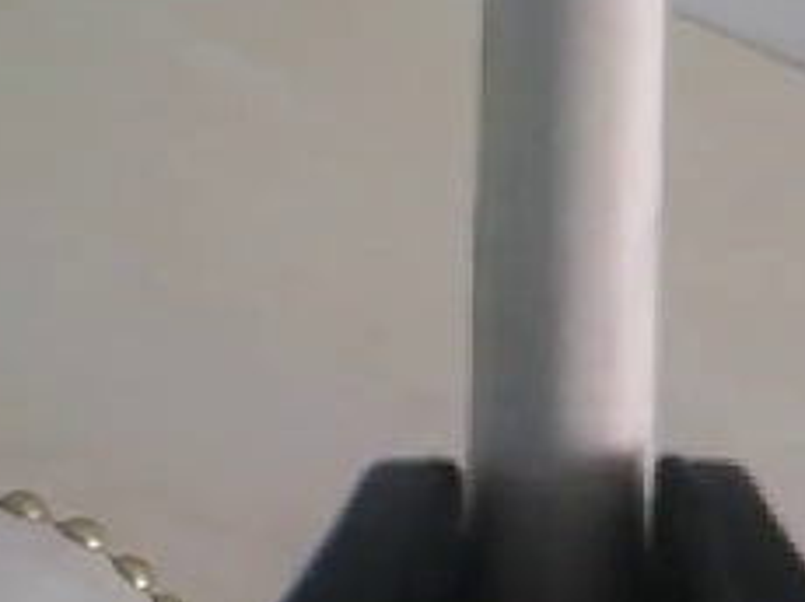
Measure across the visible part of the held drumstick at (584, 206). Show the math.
Real size ≈ 1.2 cm
Opposite edges: (479, 204), (661, 209)
Size in the image = sqrt((661 - 479)^2 + (209 - 204)^2) = 182 px
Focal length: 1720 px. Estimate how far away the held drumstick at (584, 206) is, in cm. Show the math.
Depth = focal length * real size / size in the image = 1720 * 1.2 / 182 = 11.3 cm
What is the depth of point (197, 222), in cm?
53.0
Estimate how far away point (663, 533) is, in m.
0.105
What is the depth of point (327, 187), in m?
0.558
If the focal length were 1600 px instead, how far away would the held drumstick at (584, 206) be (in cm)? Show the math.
Depth = focal length * real size / size in the image = 1600 * 1.2 / 182 = 10.5 cm
